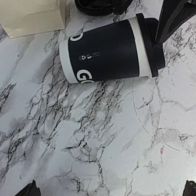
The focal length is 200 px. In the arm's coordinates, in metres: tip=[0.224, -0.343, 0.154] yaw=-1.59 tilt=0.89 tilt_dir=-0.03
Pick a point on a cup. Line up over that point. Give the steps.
Cup: pixel (109, 57)
Spot straight below the gripper: (110, 188)
Error right in the image ≈ -0.001 m
Error up in the image ≈ 0.148 m
Image right, in the arm's axes = (cos(yaw), sin(yaw)) = (cos(-1.59), sin(-1.59)) = (-0.019, -1.000)
Image up, in the arm's axes = (-sin(yaw), cos(yaw)) = (1.000, -0.019)
Move = error right · image right + error up · image up = -0.001 · (-0.019, -1.000) + 0.148 · (1.000, -0.019) = (0.148, -0.002) m
Target = tip + move = (0.224, -0.343) + (0.148, -0.002) = (0.372, -0.345) m
Length of the move = √(0.148² + (-0.002)²) = 0.148 m
Lined up already (within 0.02 m)? 0.148 ≥ 0.02, so no
